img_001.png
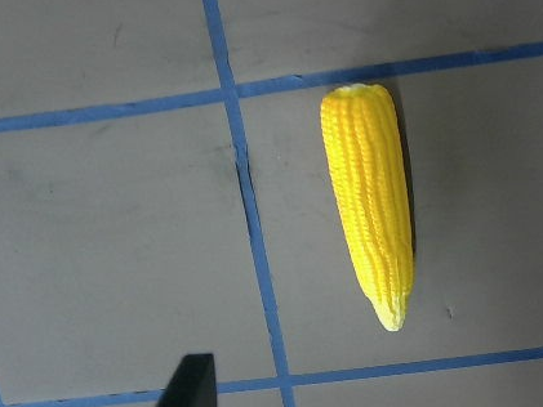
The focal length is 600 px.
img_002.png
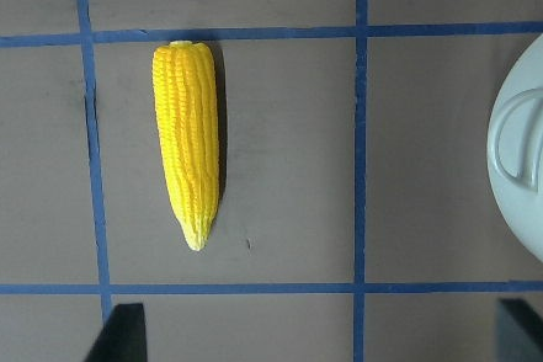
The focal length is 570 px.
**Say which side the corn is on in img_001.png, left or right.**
right

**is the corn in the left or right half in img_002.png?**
left

